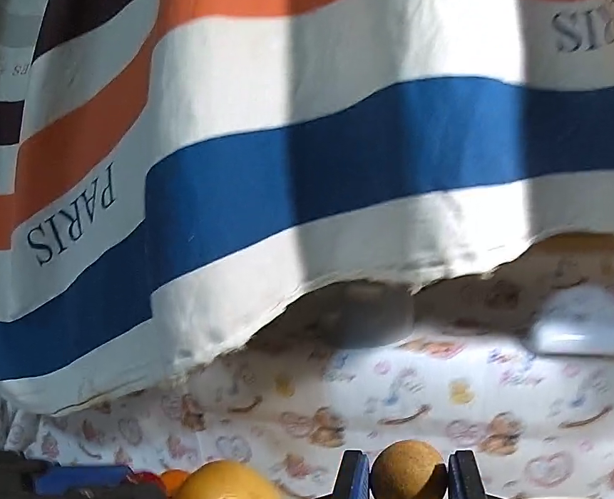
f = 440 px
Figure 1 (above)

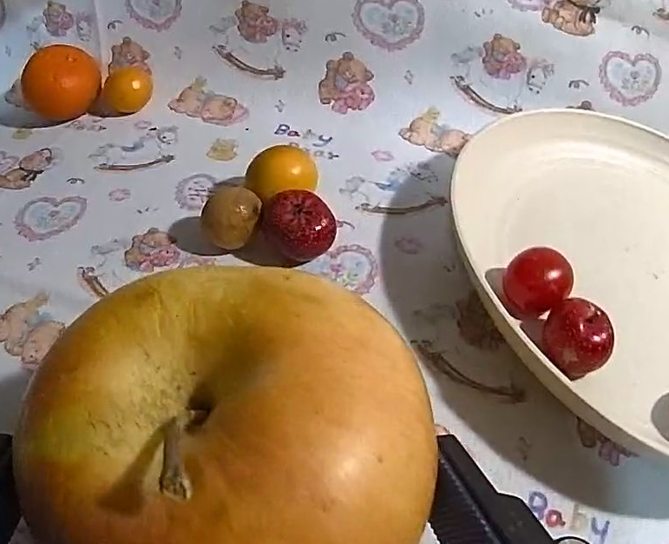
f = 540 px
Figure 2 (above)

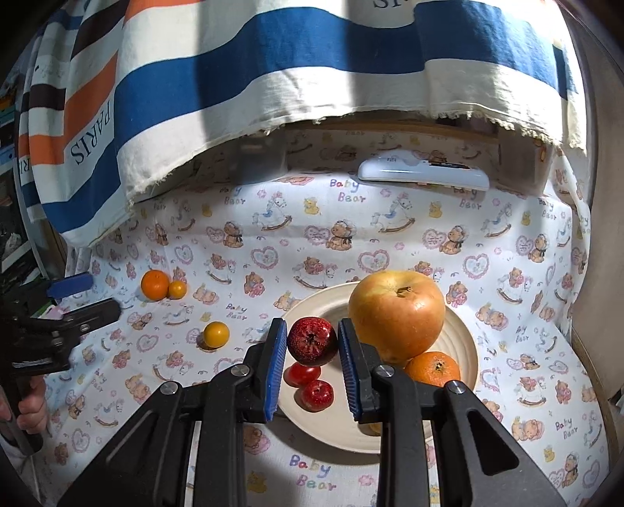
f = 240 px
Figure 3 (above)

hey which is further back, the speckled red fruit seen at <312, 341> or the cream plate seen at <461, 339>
The cream plate
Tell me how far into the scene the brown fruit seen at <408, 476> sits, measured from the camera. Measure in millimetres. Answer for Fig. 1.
Around 106mm
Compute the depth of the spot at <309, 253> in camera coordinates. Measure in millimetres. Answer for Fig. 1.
Around 282mm
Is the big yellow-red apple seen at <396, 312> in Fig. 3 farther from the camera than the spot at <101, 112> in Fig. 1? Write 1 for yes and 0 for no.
0
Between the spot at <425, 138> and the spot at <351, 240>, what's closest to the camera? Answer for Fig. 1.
The spot at <425, 138>
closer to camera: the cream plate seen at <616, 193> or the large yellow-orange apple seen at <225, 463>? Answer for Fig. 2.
The large yellow-orange apple
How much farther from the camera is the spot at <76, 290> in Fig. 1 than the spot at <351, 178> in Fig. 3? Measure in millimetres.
109mm
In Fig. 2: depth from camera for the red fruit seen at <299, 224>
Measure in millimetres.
Around 196mm
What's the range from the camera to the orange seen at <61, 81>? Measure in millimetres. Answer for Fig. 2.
Around 261mm
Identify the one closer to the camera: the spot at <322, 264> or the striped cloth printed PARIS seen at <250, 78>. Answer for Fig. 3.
The striped cloth printed PARIS seen at <250, 78>
